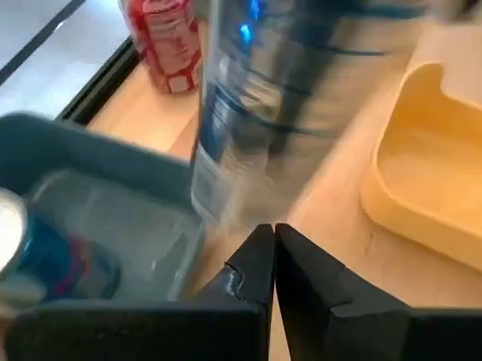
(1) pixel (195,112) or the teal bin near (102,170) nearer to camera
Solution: The teal bin near (102,170) is nearer the lens.
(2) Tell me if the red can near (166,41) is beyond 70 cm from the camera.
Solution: no
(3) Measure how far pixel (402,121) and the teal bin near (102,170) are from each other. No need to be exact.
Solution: ~30 cm
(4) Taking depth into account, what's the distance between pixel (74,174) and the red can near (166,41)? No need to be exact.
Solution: Looks like 16 cm.
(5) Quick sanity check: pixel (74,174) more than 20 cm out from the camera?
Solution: yes
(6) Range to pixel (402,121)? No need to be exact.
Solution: Looks like 33 cm.
